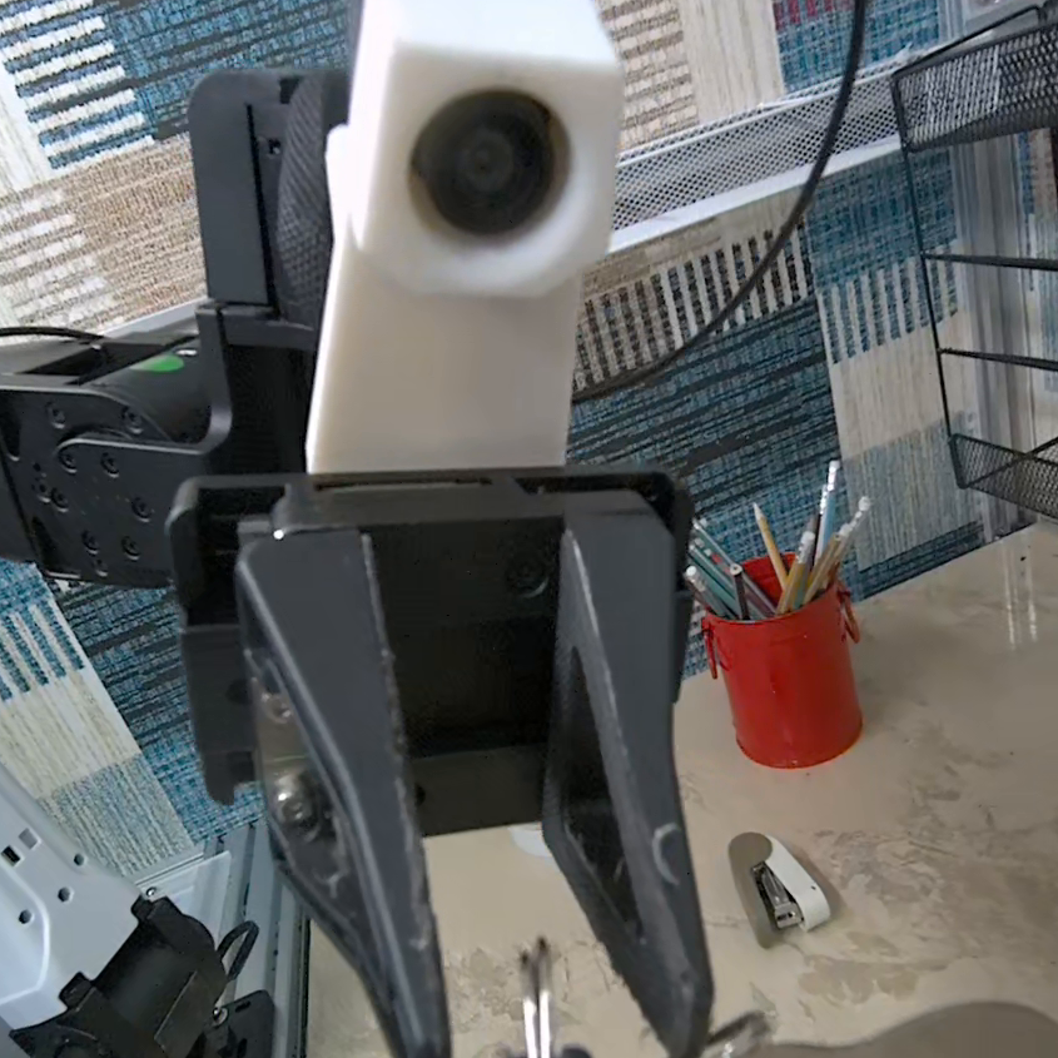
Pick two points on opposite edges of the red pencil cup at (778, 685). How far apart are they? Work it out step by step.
Real size ~ 8.4 cm
Opposite edges: (729, 697), (850, 668)
Size in pixels = sqrt((850 - 729)**2 + (697 - 668)**2) = 124 px
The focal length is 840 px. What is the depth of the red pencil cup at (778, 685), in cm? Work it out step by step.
Depth = focal length * real size / size in pixels = 840 * 8.4 / 124 = 56.9 cm
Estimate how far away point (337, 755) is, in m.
0.139
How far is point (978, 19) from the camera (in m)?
0.657
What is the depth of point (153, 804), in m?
0.753
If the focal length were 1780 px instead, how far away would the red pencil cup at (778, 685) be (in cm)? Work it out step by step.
Depth = focal length * real size / size in pixels = 1780 * 8.4 / 124 = 120.6 cm
